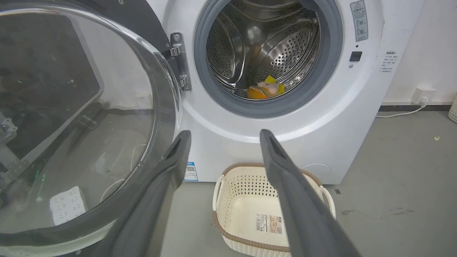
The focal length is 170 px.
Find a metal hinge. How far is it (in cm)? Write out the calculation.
Location: (178, 50)
Endpoints: (174, 32), (185, 90)
Size in the image = √((185 - 174)² + (90 - 32)²) = 59 px
Physical size ≈ 13.9 cm
Depth = focal length · physical size / size in the image = 170 · 13.9 / 59 = 40.1 cm
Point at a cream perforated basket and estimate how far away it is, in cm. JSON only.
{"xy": [246, 206], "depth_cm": 61.5}
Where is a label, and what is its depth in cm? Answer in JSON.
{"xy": [362, 27], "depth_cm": 35.6}
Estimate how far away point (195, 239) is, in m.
0.540
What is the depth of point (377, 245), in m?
0.486
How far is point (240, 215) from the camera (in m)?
0.590
